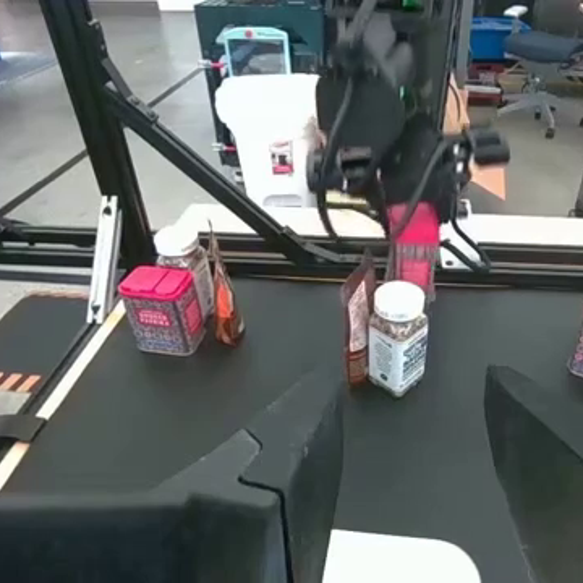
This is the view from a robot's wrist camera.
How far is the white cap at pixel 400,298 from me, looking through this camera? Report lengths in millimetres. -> Roughly 467mm from the viewpoint.
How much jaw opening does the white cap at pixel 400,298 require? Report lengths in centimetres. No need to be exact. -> 4cm, roughly.
